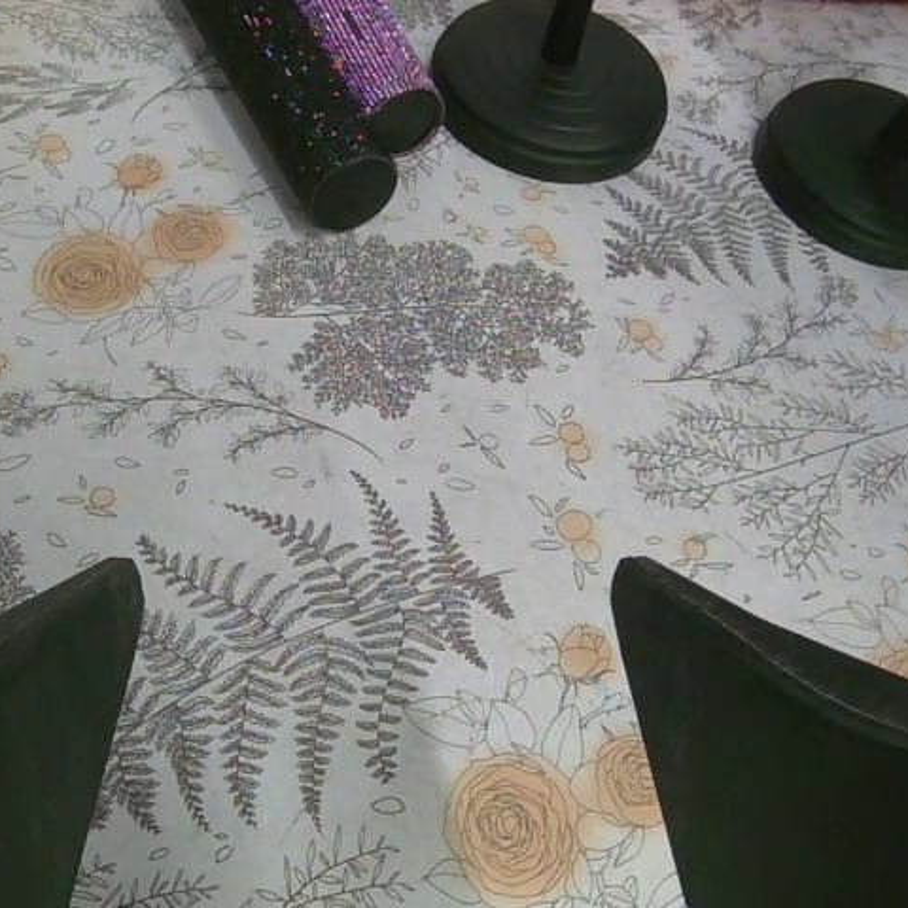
Operator: how much further forward from the fingertips to the thin black stand post at pixel (547, 76)
In centimeters, please.
Robot: 28.2 centimeters
Operator: From the wrist camera view, is the thin black stand post at pixel (547, 76) on the gripper's left side? True or false?
Robot: false
